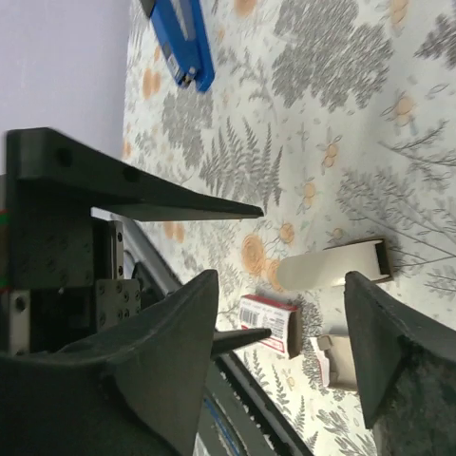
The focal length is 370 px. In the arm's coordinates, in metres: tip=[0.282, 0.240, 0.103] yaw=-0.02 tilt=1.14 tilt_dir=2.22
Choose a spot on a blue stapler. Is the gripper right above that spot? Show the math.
Blue stapler: at (177, 19)
Going straight down, the gripper lands at: (425, 256)
Offset right in the picture ~ -0.272 m
Offset up in the picture ~ 0.224 m
Picture right, in the arm's axes = (cos(yaw), sin(yaw)) = (cos(-0.02), sin(-0.02)) = (1.000, -0.020)
Picture up, in the arm's axes = (-sin(yaw), cos(yaw)) = (0.020, 1.000)
Move = offset right * picture right + offset up * picture up = -0.272 * (1.000, -0.020) + 0.224 * (0.020, 1.000) = (-0.268, 0.229) m
Goal = tip + move = (0.282, 0.240) + (-0.268, 0.229) = (0.014, 0.469) m
Distance to move = sqrt((-0.268)**2 + 0.229**2) = 0.353 m
Lined up (within 0.02 m)? 0.353 >= 0.02, so no
